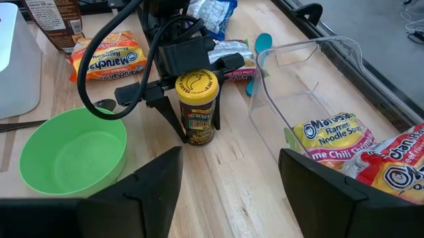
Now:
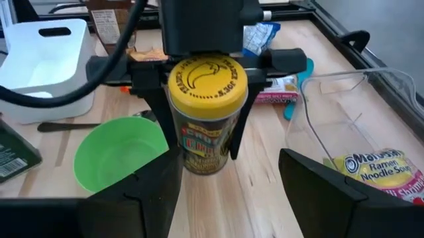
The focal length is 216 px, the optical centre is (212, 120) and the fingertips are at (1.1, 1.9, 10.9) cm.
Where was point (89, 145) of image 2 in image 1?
[36, 145]
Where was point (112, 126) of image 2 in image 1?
[62, 120]
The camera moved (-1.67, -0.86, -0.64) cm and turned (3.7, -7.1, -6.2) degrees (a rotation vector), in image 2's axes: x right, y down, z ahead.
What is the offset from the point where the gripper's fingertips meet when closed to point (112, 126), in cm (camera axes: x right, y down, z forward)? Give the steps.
Match in image 1: (62, 120)
Lens distortion: small, but the point shifts too little to triangulate reliably
Depth ≈ 31.6 cm
Right of the camera = (x − centre x) × depth ÷ focal length = (112 − 212) × 31.6 ÷ 216 = -14.6 cm
Down from the camera = (y − centre y) × depth ÷ focal length = (126 − 120) × 31.6 ÷ 216 = 0.9 cm
From the fingertips = (right, down, depth) − fingertips = (-14.6, 0.9, 31.6) − (1.1, 1.9, 10.9) = (-15.7, -1.0, 20.7) cm
Would the fingertips close on that exact spot? no
